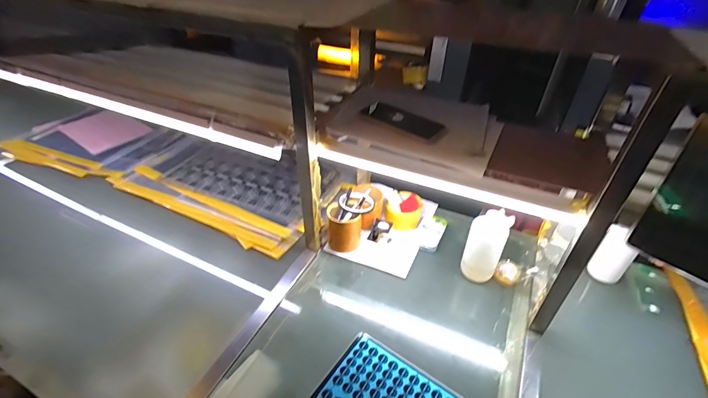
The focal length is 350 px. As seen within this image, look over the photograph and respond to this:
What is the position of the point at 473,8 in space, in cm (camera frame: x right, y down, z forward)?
(67.2, -106.7, 197.9)

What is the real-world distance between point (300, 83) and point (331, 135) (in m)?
0.142

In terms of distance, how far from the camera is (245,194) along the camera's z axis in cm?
103.3

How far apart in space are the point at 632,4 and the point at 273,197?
1875 mm

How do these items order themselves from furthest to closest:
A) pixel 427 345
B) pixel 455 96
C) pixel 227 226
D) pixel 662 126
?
pixel 455 96 > pixel 227 226 > pixel 427 345 > pixel 662 126

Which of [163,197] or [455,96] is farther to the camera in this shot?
[455,96]

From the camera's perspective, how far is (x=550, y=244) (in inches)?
32.37

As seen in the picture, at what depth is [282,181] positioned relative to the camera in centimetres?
107.1

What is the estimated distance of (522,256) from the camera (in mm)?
870

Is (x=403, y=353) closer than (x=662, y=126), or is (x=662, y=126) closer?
(x=662, y=126)

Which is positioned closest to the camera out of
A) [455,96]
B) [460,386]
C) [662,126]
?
[662,126]

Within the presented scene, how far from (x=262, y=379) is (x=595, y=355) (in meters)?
0.780

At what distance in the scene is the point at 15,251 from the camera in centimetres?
106.5

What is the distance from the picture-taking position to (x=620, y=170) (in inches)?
18.64

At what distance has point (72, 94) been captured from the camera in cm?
103.6

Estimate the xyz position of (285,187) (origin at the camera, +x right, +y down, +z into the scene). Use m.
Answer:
(-0.205, -0.034, 1.053)

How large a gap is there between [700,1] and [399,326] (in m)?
2.393

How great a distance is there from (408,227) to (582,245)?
0.415 m

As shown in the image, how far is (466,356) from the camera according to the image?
672 millimetres

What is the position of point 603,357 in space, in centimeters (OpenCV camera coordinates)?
(59.5, 37.7, 84.1)

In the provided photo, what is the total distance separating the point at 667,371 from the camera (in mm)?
762

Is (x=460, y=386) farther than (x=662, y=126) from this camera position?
Yes

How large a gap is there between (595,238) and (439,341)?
0.339 m
